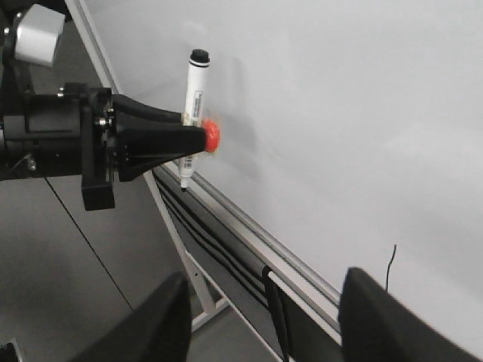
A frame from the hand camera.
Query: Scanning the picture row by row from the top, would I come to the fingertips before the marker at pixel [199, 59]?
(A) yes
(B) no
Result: (B) no
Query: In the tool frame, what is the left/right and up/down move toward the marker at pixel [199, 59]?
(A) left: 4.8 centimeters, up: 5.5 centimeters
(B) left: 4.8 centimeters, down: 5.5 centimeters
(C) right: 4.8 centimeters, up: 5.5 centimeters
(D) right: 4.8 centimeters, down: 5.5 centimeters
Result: (A) left: 4.8 centimeters, up: 5.5 centimeters
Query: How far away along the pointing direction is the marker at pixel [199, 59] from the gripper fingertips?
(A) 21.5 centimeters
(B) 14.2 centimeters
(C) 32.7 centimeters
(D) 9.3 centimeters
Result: (A) 21.5 centimeters
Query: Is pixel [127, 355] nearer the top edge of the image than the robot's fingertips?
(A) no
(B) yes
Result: (A) no
